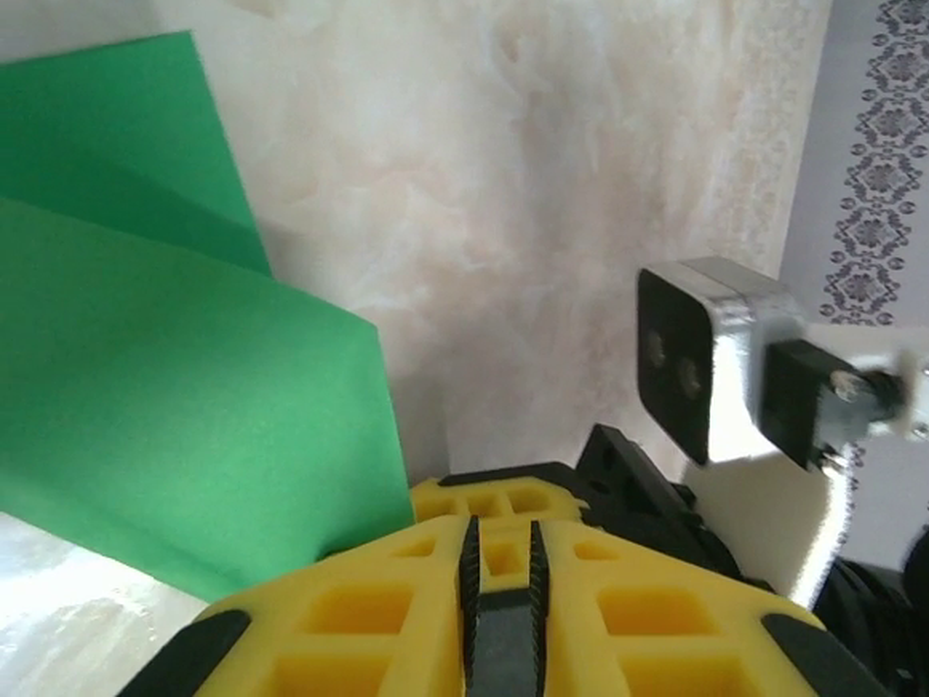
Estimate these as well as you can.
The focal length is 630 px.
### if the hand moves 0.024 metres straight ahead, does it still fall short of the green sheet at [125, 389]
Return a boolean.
false

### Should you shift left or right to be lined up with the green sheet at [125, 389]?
left

